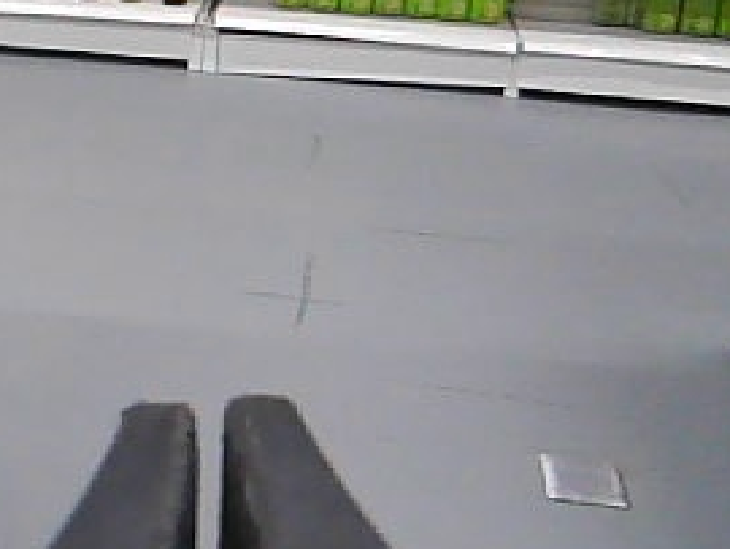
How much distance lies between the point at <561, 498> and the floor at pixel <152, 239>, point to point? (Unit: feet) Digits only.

3.5

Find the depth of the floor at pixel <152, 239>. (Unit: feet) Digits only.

8.8

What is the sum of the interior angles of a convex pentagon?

540 degrees

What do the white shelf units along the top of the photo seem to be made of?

They seem to be made of painted metal.

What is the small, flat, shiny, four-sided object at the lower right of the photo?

It appears to be a small silvery packet or a similar flat item, although its exact identity is unclear.

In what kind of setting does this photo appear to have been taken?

It appears to have been taken in an aisle of a shop or a similar space with stocked shelving.

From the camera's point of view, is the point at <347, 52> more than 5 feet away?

Yes.

